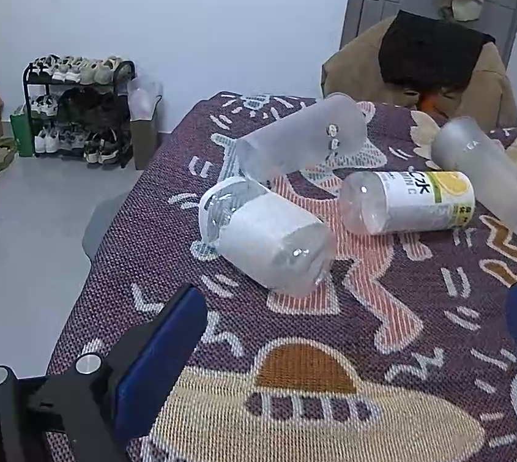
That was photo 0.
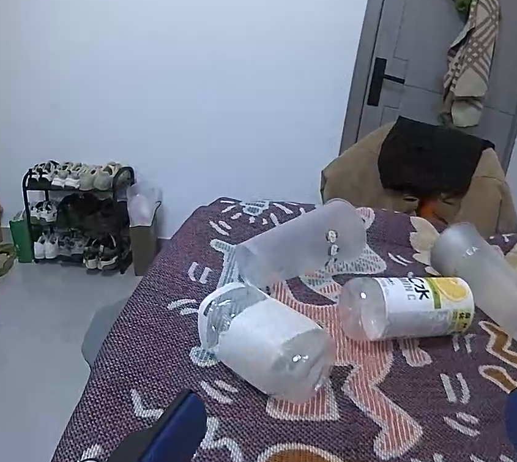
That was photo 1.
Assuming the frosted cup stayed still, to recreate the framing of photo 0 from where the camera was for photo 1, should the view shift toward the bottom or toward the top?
toward the bottom
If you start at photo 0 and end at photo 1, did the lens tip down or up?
up
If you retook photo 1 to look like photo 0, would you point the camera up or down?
down
